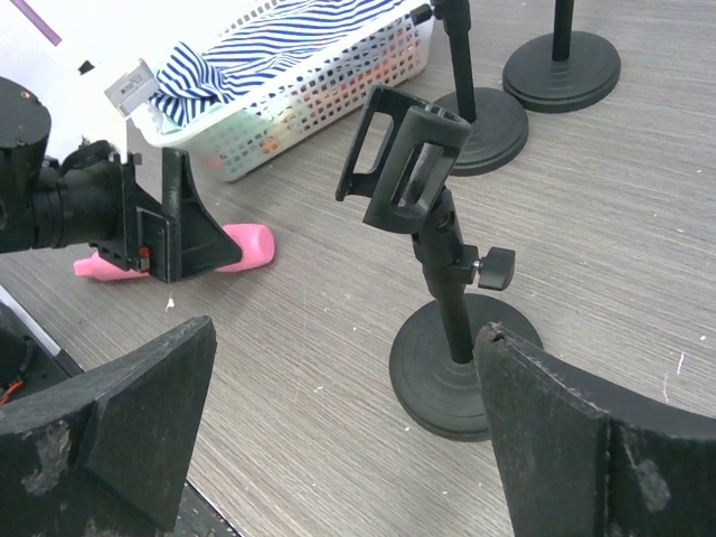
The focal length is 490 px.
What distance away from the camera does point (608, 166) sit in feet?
1.39

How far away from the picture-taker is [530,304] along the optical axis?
374 millimetres

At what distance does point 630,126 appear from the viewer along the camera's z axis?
0.44 meters

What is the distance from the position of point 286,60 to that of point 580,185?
341 millimetres

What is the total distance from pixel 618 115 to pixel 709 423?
454 millimetres

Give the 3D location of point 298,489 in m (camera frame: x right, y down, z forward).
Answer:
(-0.043, 0.159, 0.344)

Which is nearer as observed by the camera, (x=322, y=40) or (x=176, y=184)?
(x=176, y=184)

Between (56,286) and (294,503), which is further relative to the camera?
(56,286)

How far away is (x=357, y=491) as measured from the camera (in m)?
0.33

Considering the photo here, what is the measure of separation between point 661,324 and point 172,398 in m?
0.34

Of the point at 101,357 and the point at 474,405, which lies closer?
the point at 474,405

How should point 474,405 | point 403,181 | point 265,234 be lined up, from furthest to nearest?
point 265,234, point 474,405, point 403,181

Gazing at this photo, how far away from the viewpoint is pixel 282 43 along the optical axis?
575 mm

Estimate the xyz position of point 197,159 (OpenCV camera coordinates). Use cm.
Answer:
(-16.2, -11.0, 48.7)

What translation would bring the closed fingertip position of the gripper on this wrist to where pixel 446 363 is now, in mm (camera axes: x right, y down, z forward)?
(68, 48, 196)

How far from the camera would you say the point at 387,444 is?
0.34m

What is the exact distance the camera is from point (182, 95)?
1.646 feet

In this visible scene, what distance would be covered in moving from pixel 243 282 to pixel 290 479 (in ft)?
0.63

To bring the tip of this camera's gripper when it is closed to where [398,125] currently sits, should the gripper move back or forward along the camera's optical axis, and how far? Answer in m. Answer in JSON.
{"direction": "forward", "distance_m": 0.032}

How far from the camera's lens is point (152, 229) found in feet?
1.18

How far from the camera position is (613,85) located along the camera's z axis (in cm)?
46.7

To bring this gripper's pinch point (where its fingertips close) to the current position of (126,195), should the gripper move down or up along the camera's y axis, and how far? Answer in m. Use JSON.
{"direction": "up", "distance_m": 0.073}

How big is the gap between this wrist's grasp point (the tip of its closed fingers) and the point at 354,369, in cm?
24.2

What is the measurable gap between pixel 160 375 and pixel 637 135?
0.46 meters

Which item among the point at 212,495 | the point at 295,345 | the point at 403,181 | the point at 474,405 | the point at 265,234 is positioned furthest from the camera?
the point at 265,234

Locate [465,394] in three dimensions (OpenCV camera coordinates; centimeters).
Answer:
(7.4, 8.6, 33.0)

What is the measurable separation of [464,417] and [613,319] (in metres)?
0.13
